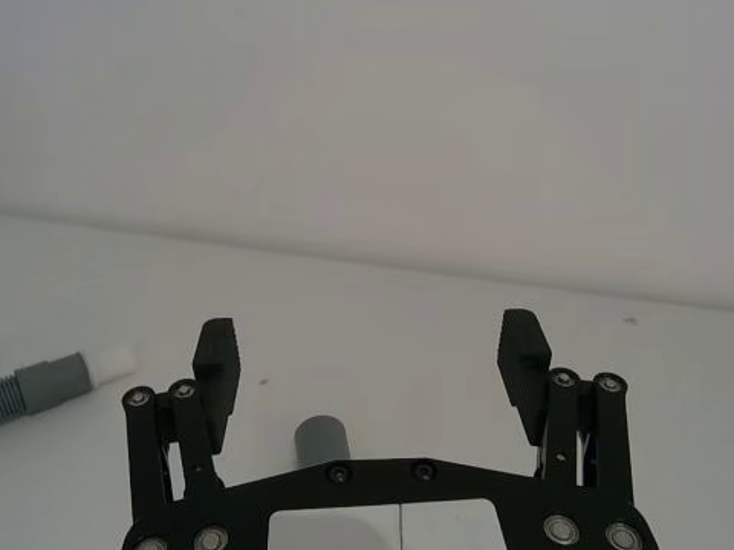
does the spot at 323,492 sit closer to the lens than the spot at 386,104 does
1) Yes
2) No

1

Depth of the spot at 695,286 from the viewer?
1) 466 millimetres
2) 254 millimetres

1

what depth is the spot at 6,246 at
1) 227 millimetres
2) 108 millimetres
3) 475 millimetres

3

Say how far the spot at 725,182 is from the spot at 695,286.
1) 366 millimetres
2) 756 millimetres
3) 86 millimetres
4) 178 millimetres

3

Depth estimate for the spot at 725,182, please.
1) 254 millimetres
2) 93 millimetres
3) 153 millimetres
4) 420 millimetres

4

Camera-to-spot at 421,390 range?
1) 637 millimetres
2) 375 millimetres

2

